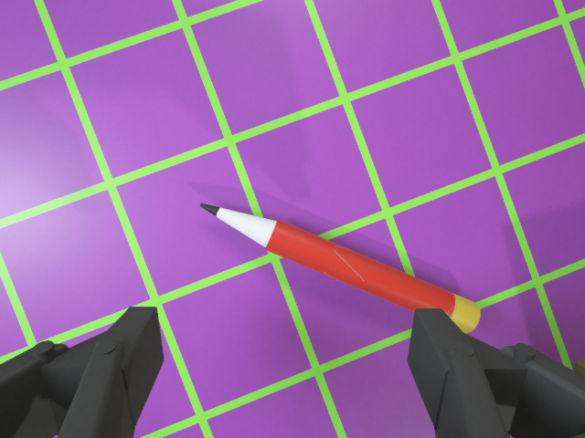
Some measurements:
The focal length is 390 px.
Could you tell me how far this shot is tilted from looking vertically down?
4 degrees.

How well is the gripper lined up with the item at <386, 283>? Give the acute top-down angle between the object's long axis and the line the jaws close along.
22 degrees.

